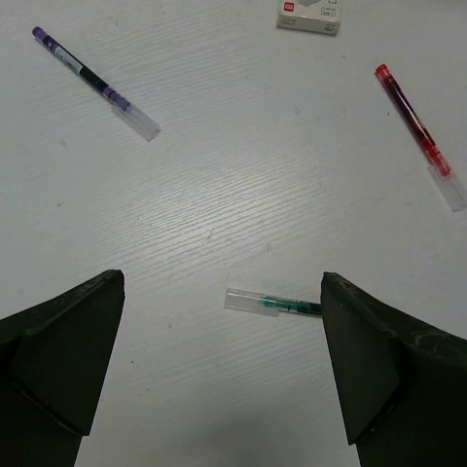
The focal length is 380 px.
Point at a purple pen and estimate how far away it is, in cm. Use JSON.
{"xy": [123, 107], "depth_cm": 32.2}
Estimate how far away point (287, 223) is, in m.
0.31
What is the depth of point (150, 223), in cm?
30.8
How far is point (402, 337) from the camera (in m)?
0.08
